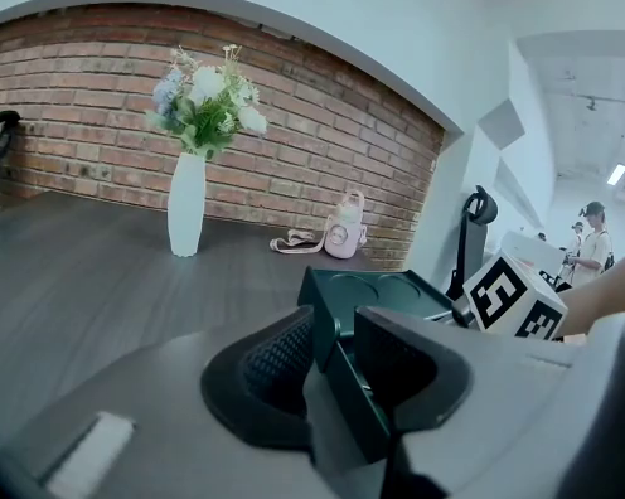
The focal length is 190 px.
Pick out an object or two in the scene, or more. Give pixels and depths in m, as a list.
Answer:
- box wall (335, 366): 0.206 m

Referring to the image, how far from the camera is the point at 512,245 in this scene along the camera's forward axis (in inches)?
50.19

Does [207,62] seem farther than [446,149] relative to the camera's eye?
No

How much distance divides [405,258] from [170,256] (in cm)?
110.0

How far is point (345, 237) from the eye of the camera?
0.529m

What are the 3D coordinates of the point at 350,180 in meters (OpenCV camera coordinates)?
(0.155, -0.280, 0.729)

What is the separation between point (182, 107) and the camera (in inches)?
9.44

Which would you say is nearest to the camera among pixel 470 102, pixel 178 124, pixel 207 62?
pixel 178 124

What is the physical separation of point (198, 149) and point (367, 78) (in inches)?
27.40

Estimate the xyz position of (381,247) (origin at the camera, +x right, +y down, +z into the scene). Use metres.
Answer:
(0.355, -0.004, 0.949)

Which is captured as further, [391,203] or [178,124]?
[391,203]

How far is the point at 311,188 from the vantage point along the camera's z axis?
27.14 inches

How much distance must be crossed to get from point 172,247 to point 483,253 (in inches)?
53.39

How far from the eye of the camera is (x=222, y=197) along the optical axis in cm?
60.1

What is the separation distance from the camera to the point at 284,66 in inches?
17.98

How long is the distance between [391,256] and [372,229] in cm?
24.0

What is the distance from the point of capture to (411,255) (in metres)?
1.021

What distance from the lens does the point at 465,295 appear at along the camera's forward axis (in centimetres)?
16.9
